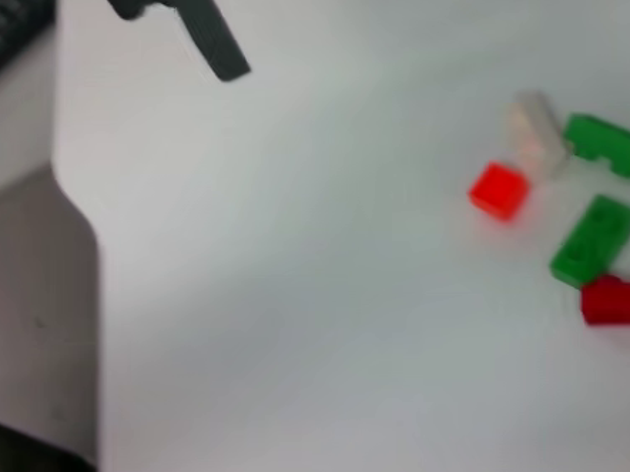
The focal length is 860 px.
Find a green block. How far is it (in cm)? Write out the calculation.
Pixel: (589, 251)
Opposite edges: (567, 283), (620, 204)
Span in pixels = sqrt((620 - 567)^2 + (283 - 204)^2) = 95 px
Real span ≈ 3.4 cm
Depth = focal length * real span / span in pixels = 860 * 3.4 / 95 = 30.8 cm
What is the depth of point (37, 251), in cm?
76.7
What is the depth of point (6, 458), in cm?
108.3
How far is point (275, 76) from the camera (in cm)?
38.8
